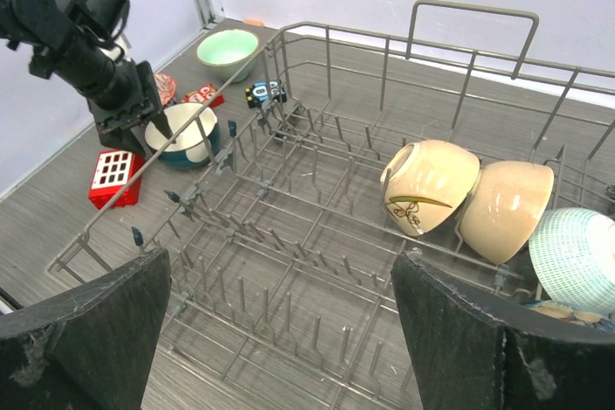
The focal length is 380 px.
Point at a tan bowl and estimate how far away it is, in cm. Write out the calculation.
Pixel: (432, 166)
Opposite edges: (391, 216), (460, 147)
Size in pixels = √((460 - 391)² + (216 - 147)²) = 98 px
True size ≈ 10.4 cm
Depth = focal length · true size / size in pixels = 380 · 10.4 / 98 = 40.3 cm
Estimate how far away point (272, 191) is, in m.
0.565
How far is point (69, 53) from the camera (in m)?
0.406
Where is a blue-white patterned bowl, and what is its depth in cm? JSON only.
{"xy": [185, 155], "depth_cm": 56.0}
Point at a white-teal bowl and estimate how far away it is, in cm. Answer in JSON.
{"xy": [592, 255], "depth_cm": 33.0}
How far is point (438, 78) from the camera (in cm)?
67.1
